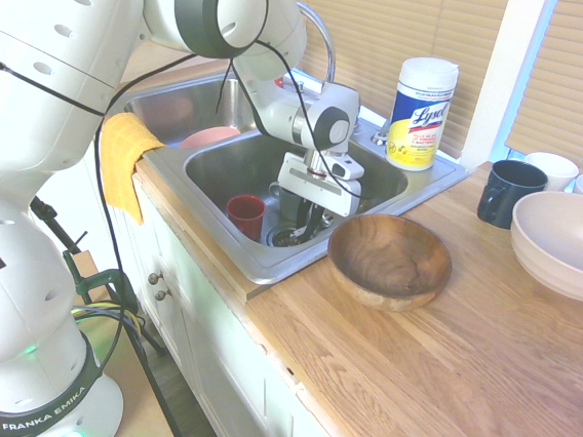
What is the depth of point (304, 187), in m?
0.89
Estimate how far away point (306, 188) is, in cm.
89.0
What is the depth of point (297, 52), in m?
0.55
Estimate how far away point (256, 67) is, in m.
0.56
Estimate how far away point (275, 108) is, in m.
0.76
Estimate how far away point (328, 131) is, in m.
0.72
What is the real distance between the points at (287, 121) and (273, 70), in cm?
19.3
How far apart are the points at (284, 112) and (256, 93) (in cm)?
6.7
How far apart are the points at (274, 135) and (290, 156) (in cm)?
12.7
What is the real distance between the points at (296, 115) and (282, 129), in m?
0.04
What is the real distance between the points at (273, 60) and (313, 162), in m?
0.33
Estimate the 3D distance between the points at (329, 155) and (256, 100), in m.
0.19
